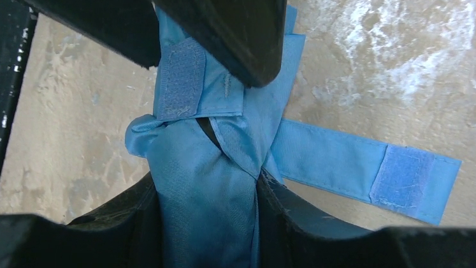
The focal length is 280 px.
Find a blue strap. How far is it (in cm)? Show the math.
Location: (397, 178)
Edges: (352, 198), (370, 139)
Size in the image = sqrt((370 - 352)^2 + (198 - 139)^2) = 62 px
Physical size ≈ 3.0 cm
Depth = focal length * physical size / size in the image = 280 * 3.0 / 62 = 13.5 cm
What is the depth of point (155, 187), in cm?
10.2
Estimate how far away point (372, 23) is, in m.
0.130
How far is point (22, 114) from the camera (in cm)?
21.3
